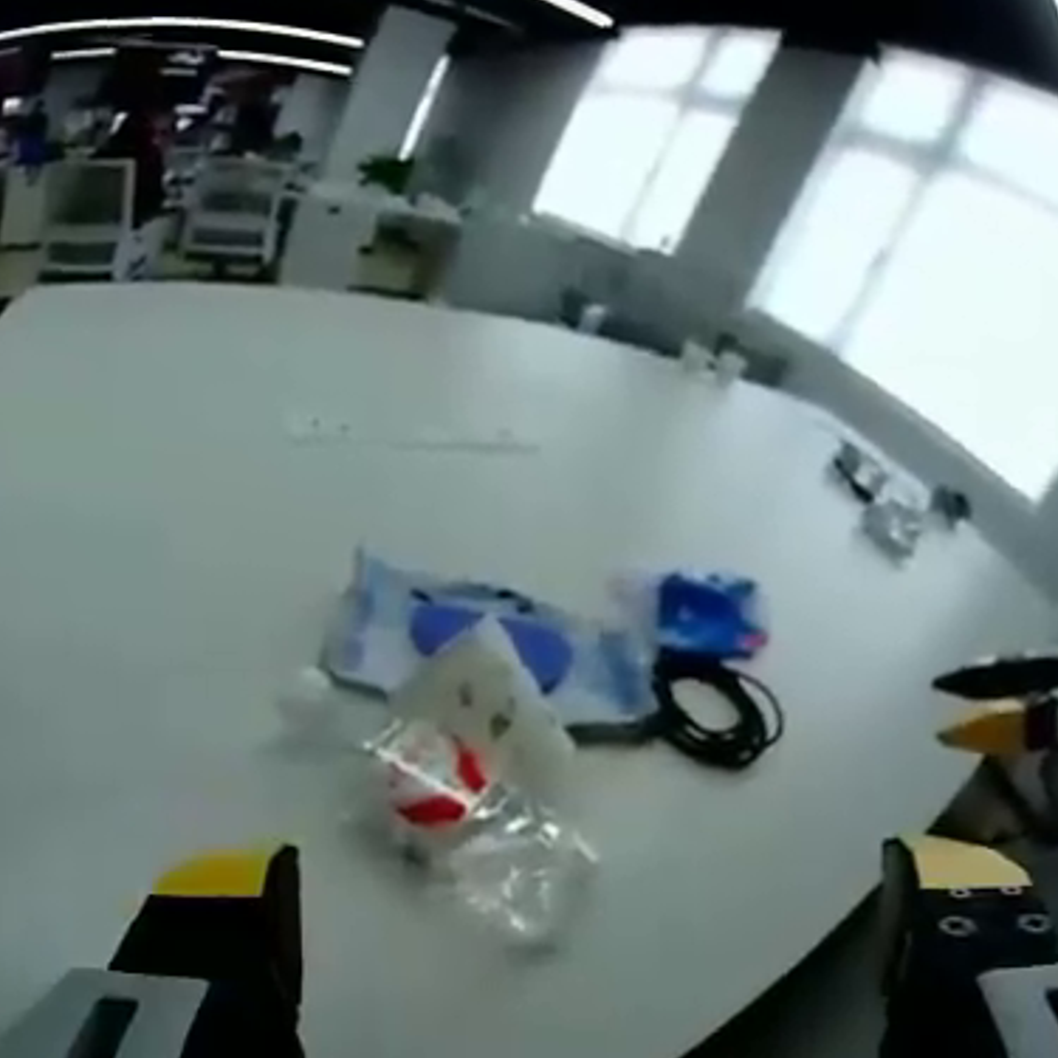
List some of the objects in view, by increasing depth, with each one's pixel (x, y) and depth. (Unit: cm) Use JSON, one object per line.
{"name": "clear plastic bag", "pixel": [503, 850], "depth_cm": 25.0}
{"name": "blue wet wipes pack", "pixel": [593, 675], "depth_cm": 41.3}
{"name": "black coiled cable", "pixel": [760, 723], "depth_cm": 44.5}
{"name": "clear plastic bag", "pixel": [895, 523], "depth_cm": 100.5}
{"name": "office chair", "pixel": [235, 207], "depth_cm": 209.1}
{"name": "green potted plant", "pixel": [390, 173], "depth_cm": 276.4}

